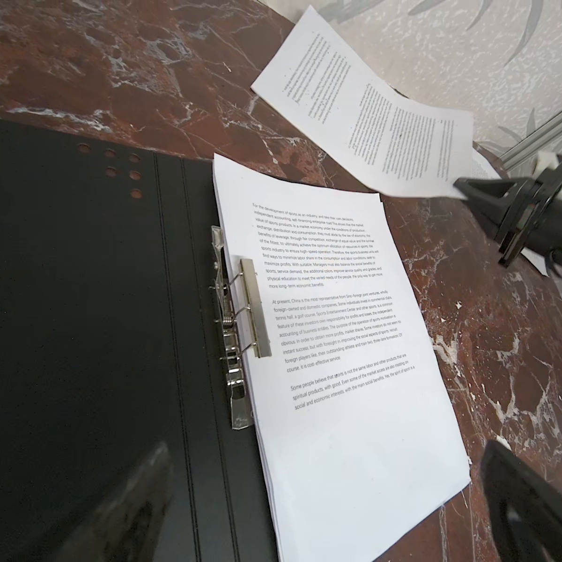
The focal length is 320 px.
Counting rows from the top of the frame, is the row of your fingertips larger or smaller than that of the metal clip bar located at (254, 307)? The row number is larger for the fingertips.
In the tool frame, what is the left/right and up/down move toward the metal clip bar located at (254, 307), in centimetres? Move 5 centimetres left and 3 centimetres down.
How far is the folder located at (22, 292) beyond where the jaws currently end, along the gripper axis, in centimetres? Roughly 9 centimetres.
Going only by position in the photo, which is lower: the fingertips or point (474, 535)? In the photo, point (474, 535) appears lower than the fingertips.
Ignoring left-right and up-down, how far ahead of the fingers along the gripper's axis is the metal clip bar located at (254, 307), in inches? That'd be 5 inches.
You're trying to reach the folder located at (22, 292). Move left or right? Left for the folder located at (22, 292).
